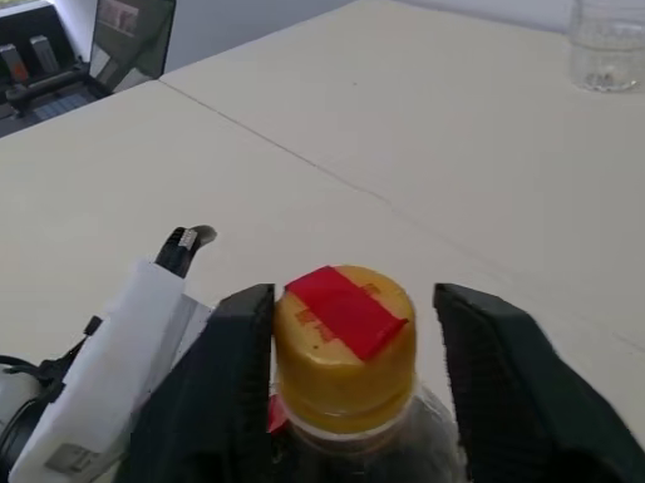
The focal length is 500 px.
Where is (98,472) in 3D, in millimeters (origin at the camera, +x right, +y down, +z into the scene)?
(-54, 56, 116)

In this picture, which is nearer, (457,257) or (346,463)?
(346,463)

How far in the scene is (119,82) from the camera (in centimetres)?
103.6

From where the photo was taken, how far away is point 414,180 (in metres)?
0.42

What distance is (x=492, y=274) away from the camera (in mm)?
326

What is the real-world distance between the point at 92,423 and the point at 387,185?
33.7 centimetres

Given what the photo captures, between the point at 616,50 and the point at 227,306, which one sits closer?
the point at 227,306

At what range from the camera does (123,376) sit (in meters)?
0.11

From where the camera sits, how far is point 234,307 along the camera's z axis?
0.08m

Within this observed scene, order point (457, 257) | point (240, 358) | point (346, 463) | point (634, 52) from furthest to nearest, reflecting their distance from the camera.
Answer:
point (634, 52), point (457, 257), point (346, 463), point (240, 358)

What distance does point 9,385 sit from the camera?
147mm

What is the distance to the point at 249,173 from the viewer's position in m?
0.45

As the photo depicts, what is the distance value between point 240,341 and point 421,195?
344 mm

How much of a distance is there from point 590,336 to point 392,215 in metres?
0.16

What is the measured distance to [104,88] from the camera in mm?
984

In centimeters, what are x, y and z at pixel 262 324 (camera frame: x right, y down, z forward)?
(-1.0, 1.3, 8.1)
